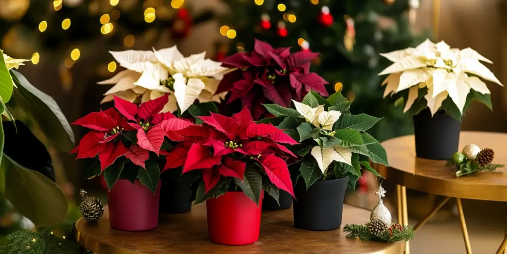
| depth to the pine cone at (91, 207) (m) | 1.89 |
| the surface at (18, 84) depth from viewpoint (m) | 2.11 |
| the pine sprig at (380, 237) camera depth (m) | 1.78 |
| est. distance the surface at (267, 63) to the black plant pot at (319, 205) (m) | 0.39 |
| measured depth of the red plant pot at (233, 219) (m) | 1.73 |
| the red plant pot at (233, 219) / the pine sprig at (380, 237) distance (m) | 0.32 |
| Euclidean the pine cone at (91, 207)–the surface at (110, 151) (m) | 0.19 |
| camera distance the surface at (267, 63) minus the surface at (233, 191) (m) | 0.30 |
